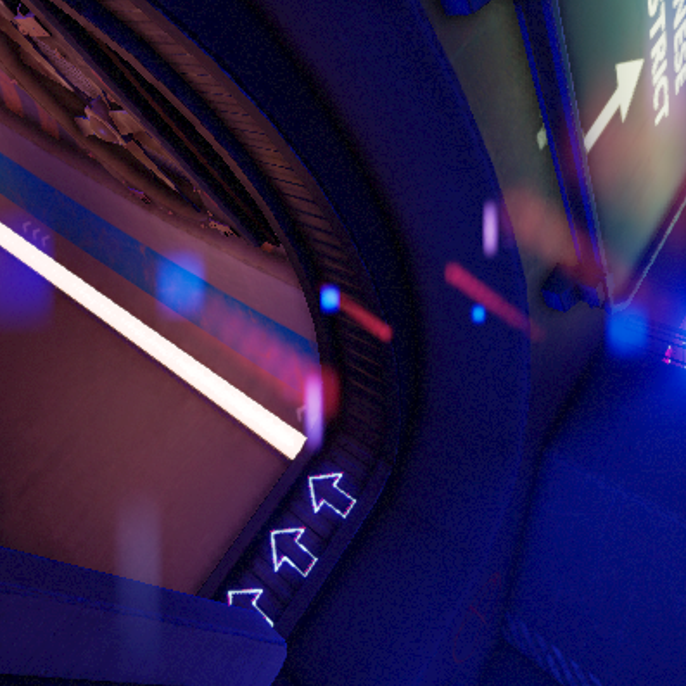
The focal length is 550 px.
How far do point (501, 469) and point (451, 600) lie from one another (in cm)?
259

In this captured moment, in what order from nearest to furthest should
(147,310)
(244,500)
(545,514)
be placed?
(545,514) → (244,500) → (147,310)

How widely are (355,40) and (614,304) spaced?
5795mm

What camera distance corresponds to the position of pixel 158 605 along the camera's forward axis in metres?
2.46

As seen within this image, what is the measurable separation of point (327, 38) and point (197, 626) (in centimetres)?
591

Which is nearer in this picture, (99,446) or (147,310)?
(99,446)

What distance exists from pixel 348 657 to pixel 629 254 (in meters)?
9.02

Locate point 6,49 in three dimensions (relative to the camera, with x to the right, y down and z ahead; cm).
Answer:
(-664, -592, 1168)

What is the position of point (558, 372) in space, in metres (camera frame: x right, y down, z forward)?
(4.06, 0.54, 9.93)

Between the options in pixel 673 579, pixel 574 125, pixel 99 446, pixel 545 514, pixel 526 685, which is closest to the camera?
pixel 574 125

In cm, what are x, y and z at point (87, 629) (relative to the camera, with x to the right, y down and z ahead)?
(-87, 99, 215)

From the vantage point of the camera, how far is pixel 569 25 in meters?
5.36

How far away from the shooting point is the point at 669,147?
27.7 ft

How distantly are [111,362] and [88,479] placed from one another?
3.67m

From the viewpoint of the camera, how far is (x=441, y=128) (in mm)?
6329

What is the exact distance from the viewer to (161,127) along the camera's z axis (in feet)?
31.0

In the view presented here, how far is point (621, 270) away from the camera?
8.71 m

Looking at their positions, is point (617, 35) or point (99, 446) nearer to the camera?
point (617, 35)

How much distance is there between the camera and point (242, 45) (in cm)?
655

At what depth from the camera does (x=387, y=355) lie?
35.4 ft

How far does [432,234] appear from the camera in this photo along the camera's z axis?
8.58 metres

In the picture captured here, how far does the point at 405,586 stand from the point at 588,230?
7.63 metres
